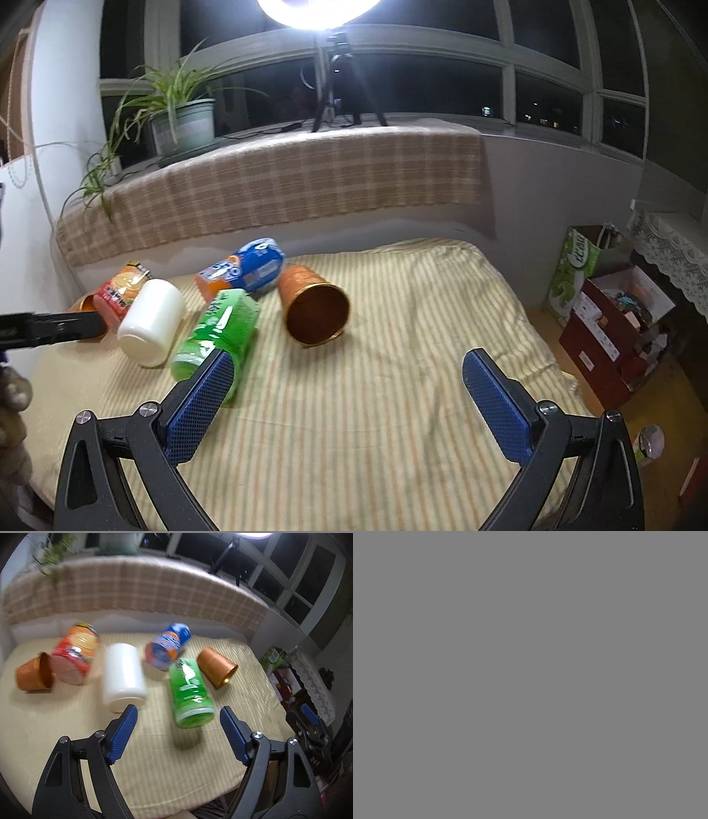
depth to the point at column 184, row 775: 17.0 centimeters
the orange-red printed cup seen at column 75, row 656 distance from viewpoint: 16.5 centimeters
the green cup seen at column 190, row 693 camera depth: 20.5 centimeters
the blue cup seen at column 168, row 646 depth value: 25.2 centimeters
the white cup seen at column 122, row 672 camera distance: 17.9 centimeters
camera range to the point at column 61, row 675: 17.7 centimeters
